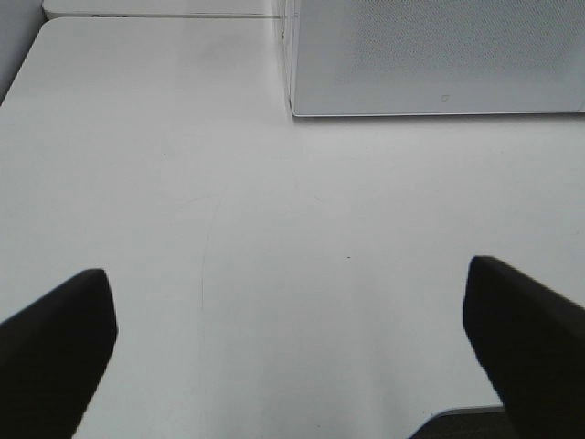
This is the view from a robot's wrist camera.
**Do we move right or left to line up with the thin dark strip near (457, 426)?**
Right

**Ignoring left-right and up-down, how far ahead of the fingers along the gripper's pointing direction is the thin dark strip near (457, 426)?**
Around 14.0 centimetres

